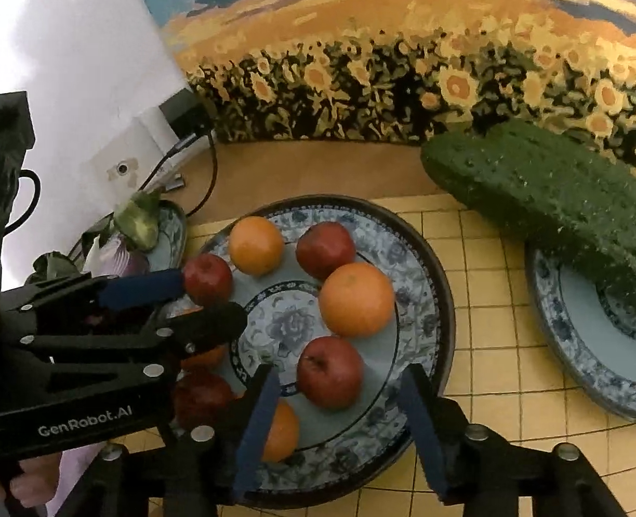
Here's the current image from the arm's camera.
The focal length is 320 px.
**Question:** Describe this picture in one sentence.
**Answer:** A black gripper reaches over a patterned plate of red and orange fruit on a yellow gridded surface, with a large green vegetable on another plate to the right and a sunflower picture behind.

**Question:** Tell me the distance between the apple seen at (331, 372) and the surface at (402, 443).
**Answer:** Approx. 4.1 cm.

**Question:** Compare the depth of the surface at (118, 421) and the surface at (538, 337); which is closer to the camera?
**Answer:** The surface at (118, 421).

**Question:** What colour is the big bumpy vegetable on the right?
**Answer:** It is dark green.

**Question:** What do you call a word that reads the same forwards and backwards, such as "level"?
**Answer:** It is called a palindrome.

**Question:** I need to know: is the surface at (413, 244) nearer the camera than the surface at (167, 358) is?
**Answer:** No.

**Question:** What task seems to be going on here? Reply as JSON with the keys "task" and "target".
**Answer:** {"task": "picking up or arranging fruit with a gripper", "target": "round fruit on a plate"}

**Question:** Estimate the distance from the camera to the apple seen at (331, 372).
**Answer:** Approx. 11.9 cm.

